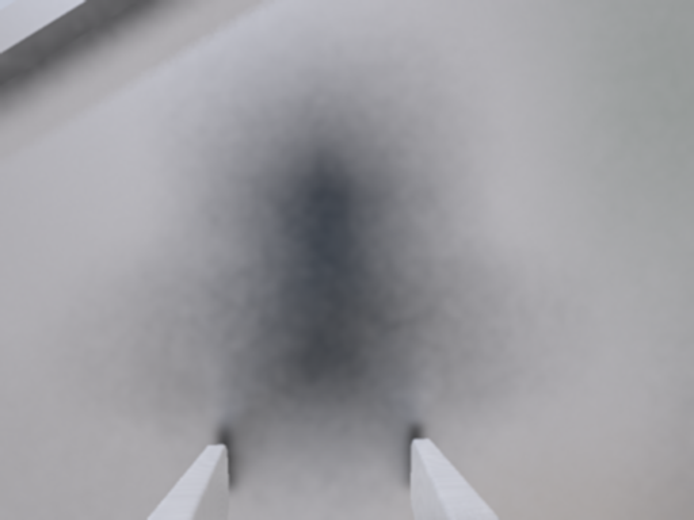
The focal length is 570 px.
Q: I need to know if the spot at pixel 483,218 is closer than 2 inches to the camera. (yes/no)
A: No
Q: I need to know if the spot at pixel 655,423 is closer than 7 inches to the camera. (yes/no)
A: Yes
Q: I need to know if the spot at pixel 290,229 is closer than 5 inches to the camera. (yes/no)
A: Yes
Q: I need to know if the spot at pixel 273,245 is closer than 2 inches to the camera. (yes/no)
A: No
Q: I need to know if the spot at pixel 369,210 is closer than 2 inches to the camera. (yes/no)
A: No
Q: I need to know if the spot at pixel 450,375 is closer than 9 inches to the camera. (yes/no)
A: Yes
